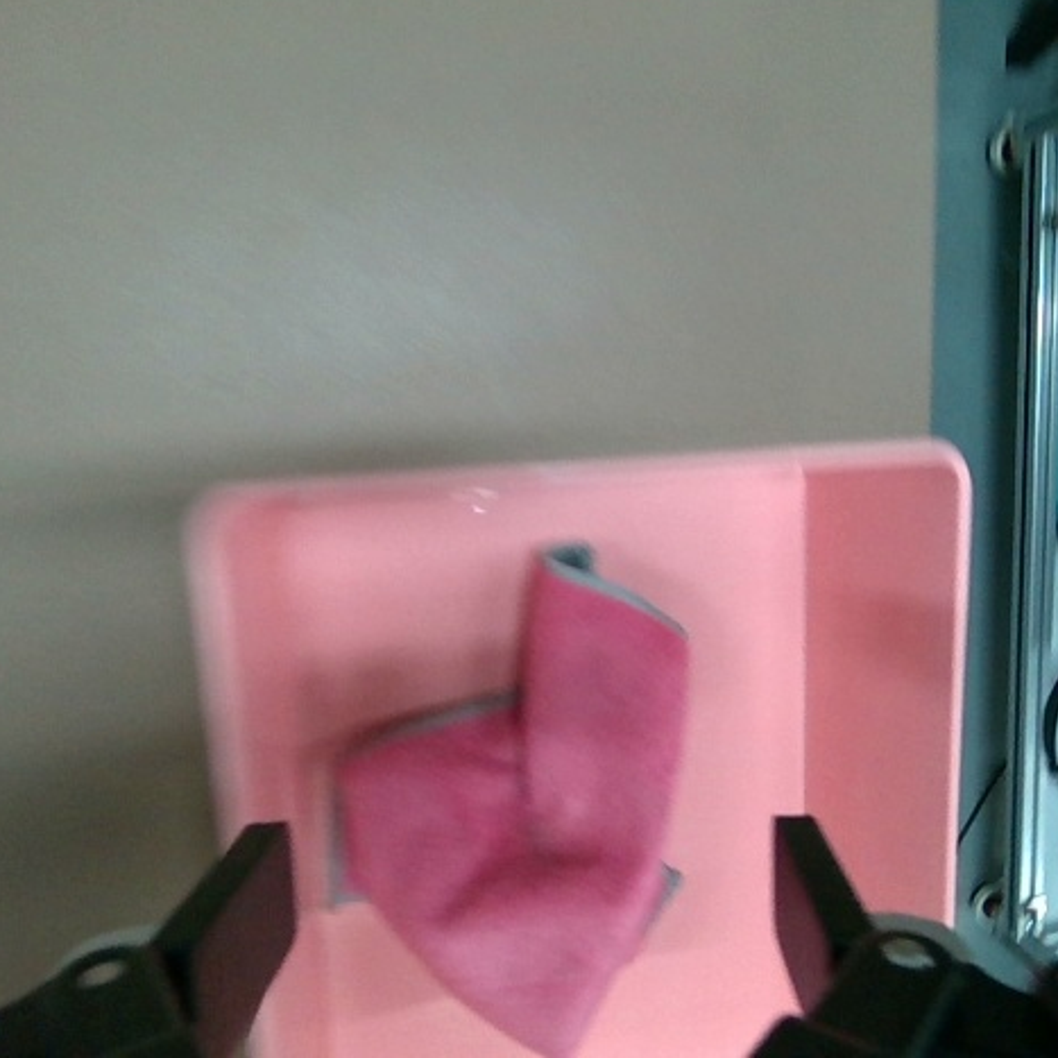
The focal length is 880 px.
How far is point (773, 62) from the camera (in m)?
0.36
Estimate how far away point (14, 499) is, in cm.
31.9
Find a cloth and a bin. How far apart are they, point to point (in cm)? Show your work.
Cloth: at (594, 730), depth ~ 35.5 cm
Bin: at (884, 653), depth ~ 35.0 cm
Difference across the image ~ 12.0 cm
Depth difference = 35.5 - 35.0 = 0.5 cm
Straight-line distance = sqrt(difference across the image**2 + depth difference**2) = sqrt(12.0**2 + 0.5**2) = 12.0 cm
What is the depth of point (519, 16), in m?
0.34
